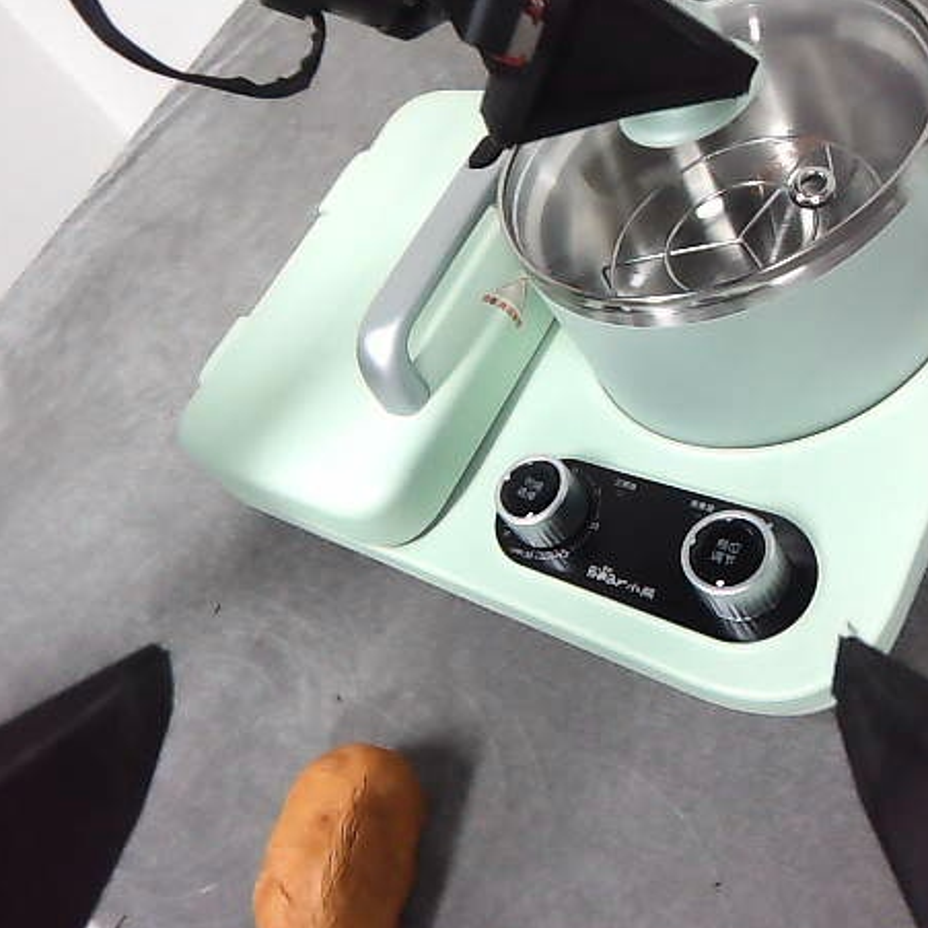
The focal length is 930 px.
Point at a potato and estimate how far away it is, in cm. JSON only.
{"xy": [336, 875], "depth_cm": 34.7}
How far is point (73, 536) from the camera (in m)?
0.613
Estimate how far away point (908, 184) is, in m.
0.279
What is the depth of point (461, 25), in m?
0.267
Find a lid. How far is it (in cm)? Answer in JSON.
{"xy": [634, 235], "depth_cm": 36.1}
